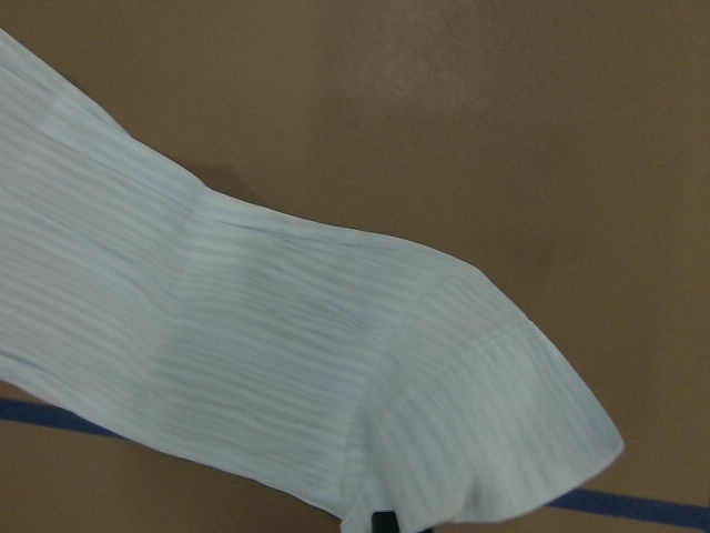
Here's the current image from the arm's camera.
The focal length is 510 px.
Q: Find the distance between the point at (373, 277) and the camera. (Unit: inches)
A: 8.6 inches
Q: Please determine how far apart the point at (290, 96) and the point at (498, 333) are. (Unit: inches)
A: 5.3 inches
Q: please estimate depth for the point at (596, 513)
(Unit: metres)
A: 0.220 metres
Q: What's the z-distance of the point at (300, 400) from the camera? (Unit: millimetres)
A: 219 millimetres
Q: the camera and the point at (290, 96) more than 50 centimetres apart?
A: No
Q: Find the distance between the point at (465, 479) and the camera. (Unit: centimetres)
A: 18.2 centimetres
